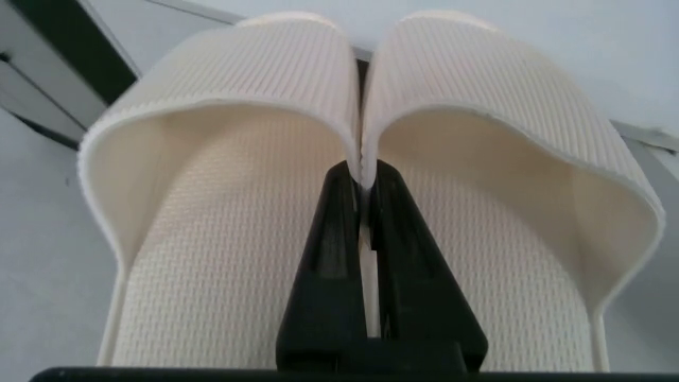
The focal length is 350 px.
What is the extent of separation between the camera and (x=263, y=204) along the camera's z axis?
8.00 inches

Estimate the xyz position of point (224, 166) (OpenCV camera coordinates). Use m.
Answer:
(-0.066, -0.013, 0.206)

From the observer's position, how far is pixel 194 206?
205 mm

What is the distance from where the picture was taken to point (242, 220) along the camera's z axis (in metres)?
0.200

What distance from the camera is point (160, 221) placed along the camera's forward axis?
202 millimetres

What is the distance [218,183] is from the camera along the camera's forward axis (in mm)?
207

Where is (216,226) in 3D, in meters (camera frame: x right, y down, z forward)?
(-0.068, 0.022, 0.199)

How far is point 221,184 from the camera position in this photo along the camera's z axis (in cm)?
20.7

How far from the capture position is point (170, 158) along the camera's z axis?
0.676ft

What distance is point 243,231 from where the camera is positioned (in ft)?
0.647

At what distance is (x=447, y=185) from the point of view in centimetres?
18.0

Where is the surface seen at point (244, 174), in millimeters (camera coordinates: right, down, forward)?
(-54, -8, 204)
